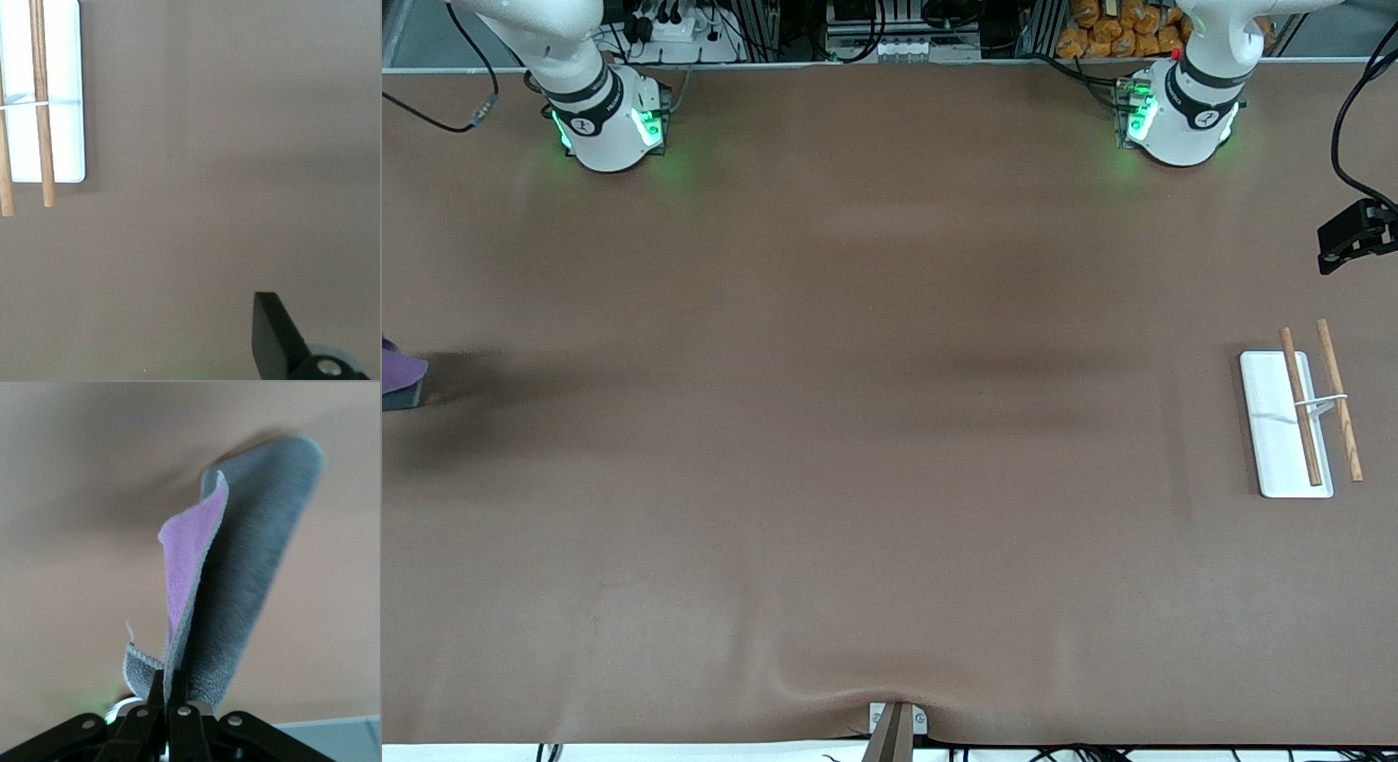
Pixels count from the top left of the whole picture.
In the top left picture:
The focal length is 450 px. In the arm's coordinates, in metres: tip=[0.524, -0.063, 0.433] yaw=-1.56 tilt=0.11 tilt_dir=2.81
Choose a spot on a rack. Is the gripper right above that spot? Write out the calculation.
Rack: pixel (37, 91)
Where the gripper would land: (154, 131)
Error right in the image ≈ -0.123 m
Error up in the image ≈ 0.061 m
Image right, in the arm's axes = (cos(yaw), sin(yaw)) = (cos(-1.56), sin(-1.56)) = (0.011, -1.000)
Image up, in the arm's axes = (-sin(yaw), cos(yaw)) = (1.000, 0.011)
Move = error right × image right + error up × image up = -0.123 × (0.011, -1.000) + 0.061 × (1.000, 0.011) = (0.060, 0.124) m
Target = tip + move = (0.524, -0.063) + (0.060, 0.124) = (0.584, 0.061) m
Distance to move = √(0.060² + 0.124²) = 0.138 m
Lined up (within 0.02 m)? 0.138 ≥ 0.02, so no
